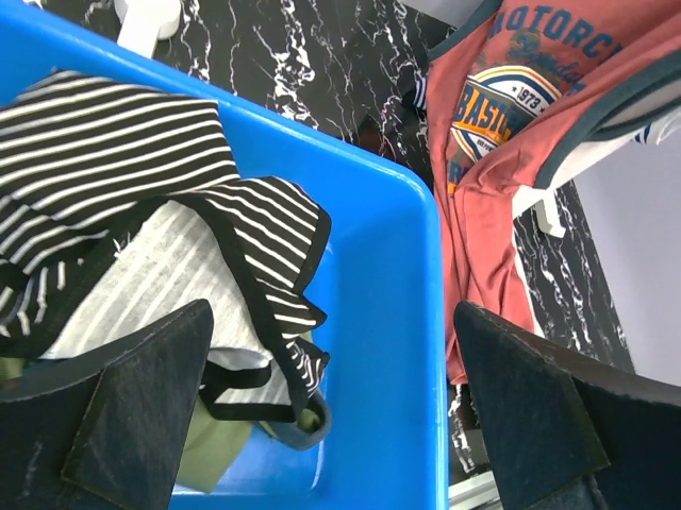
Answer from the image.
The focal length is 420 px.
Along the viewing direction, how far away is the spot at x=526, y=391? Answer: 0.095 meters, roughly.
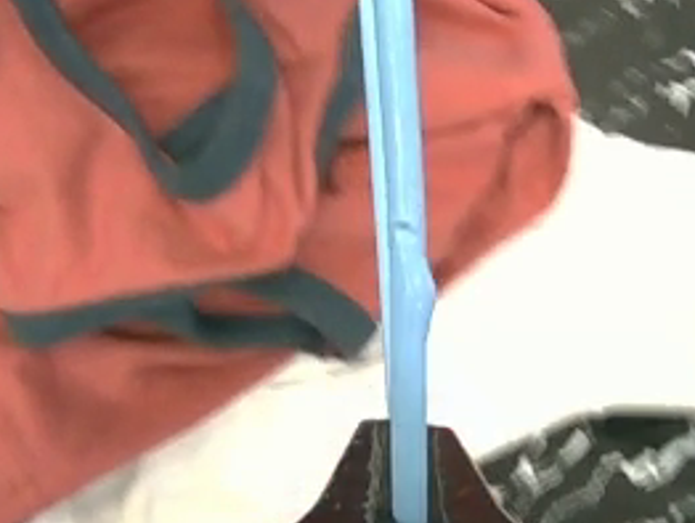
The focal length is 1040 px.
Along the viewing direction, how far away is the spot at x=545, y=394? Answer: 0.491 meters, roughly.
